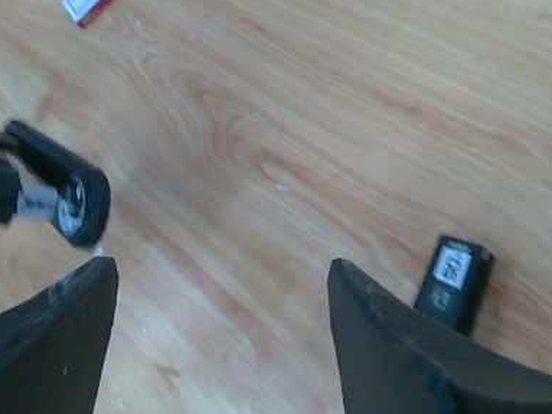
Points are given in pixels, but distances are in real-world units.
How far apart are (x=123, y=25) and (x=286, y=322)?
314mm

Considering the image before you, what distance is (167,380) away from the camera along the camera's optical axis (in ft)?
1.259

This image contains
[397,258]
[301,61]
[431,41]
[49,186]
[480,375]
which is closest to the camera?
[480,375]

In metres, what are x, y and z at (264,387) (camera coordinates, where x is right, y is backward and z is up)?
(-0.008, -0.355, -0.114)

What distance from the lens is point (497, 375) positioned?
76 mm

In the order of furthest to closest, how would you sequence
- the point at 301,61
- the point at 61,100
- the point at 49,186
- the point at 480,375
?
the point at 61,100
the point at 301,61
the point at 49,186
the point at 480,375

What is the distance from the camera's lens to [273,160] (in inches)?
15.74

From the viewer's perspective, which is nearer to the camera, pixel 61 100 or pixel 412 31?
pixel 412 31

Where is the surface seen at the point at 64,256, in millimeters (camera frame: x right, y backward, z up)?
(-174, -452, -40)

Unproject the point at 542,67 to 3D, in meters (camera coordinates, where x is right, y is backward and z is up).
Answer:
(0.160, -0.343, 0.084)

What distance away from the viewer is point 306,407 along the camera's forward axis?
342 millimetres

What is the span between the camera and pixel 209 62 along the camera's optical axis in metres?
0.449

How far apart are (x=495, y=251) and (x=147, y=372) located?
9.54 inches

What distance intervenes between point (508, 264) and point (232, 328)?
0.175m

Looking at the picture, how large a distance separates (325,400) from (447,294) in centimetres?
10.4

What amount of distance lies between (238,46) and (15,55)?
0.265m

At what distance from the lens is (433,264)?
0.983 ft

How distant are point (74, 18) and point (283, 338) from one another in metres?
0.362

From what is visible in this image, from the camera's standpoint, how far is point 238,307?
378 mm

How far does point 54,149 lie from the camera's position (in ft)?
0.960

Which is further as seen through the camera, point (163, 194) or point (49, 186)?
point (163, 194)

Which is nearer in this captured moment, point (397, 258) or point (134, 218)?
point (397, 258)

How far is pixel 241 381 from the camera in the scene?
0.362 metres
